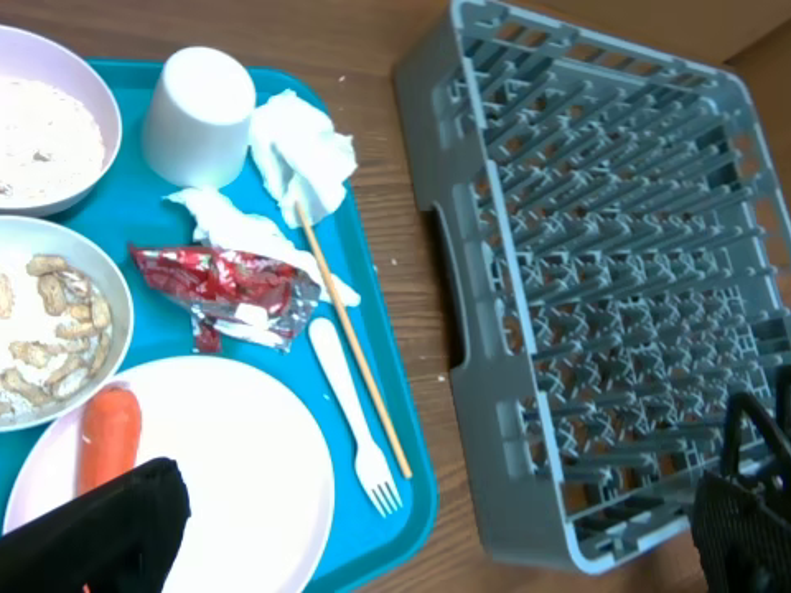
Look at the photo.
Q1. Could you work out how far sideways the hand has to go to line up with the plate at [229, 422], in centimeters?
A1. 14.8 left

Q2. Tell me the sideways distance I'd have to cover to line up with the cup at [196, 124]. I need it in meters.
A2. 0.156 left

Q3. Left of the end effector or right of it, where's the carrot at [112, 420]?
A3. left

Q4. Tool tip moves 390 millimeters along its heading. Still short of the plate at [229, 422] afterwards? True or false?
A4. false

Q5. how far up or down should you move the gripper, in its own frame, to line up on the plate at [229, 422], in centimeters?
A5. 17.1 down

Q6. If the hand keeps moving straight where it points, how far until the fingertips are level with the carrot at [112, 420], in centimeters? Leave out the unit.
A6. 17.7

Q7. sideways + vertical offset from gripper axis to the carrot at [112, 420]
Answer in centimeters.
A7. 19.3 left and 13.0 down

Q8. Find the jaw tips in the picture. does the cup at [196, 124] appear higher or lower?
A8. higher

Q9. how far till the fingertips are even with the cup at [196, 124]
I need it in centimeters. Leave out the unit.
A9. 28.3

